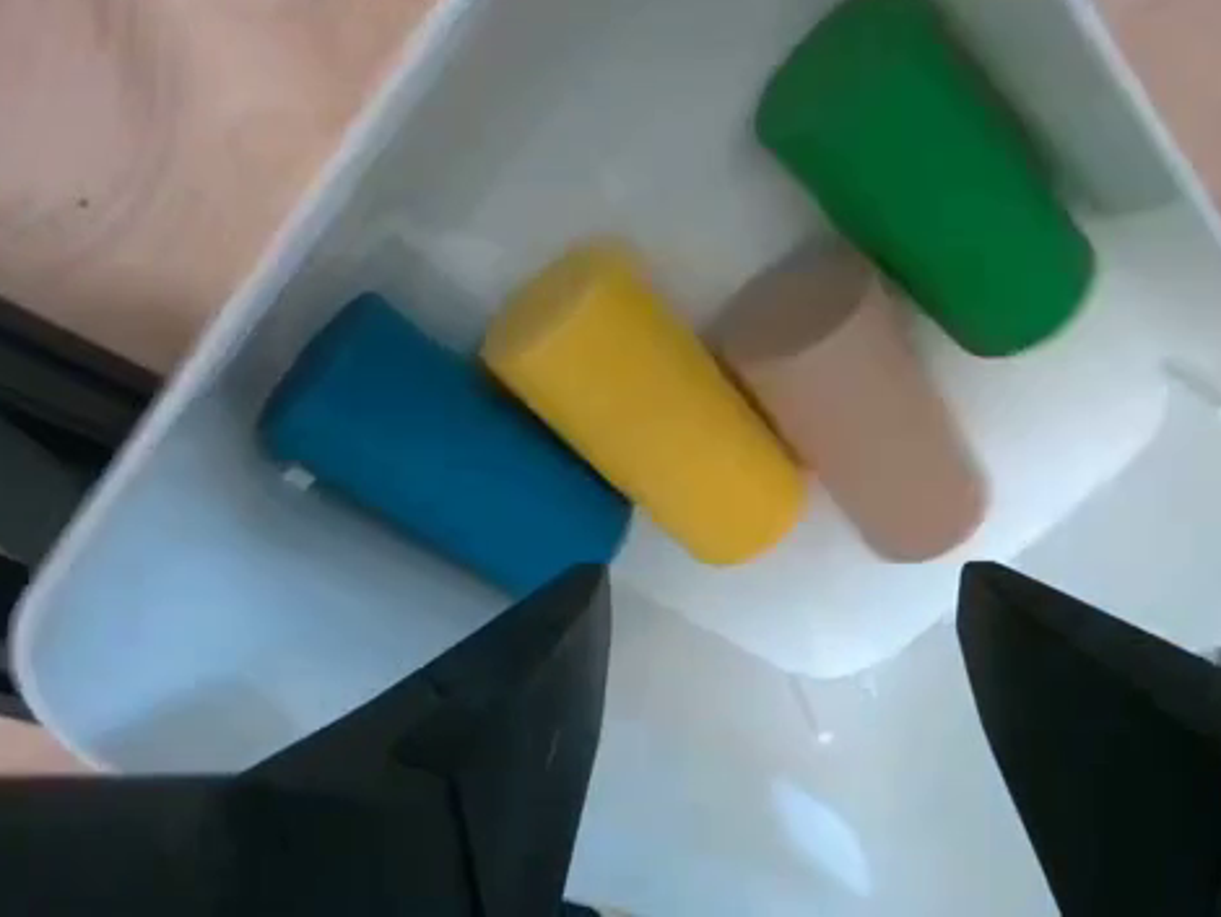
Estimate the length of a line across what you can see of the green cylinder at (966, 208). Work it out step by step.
True span ≈ 6.7 cm
Edges: (812, 32), (1065, 321)
Apparent span = √((1065 - 812)² + (321 - 32)²) = 384 px
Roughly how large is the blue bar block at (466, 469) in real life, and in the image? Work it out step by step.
True span ≈ 6.3 cm
Edges: (299, 359), (605, 560)
Apparent span = √((605 - 299)² + (560 - 359)²) = 366 px
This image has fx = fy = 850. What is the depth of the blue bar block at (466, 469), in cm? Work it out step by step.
Depth = focal length · true span / apparent span = 850 · 6.3 / 366 = 14.6 cm
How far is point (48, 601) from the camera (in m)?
0.083
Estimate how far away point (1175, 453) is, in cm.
19.8
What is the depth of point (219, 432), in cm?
12.9
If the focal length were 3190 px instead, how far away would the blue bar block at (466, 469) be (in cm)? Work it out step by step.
Depth = focal length · true span / apparent span = 3190 · 6.3 / 366 = 54.9 cm
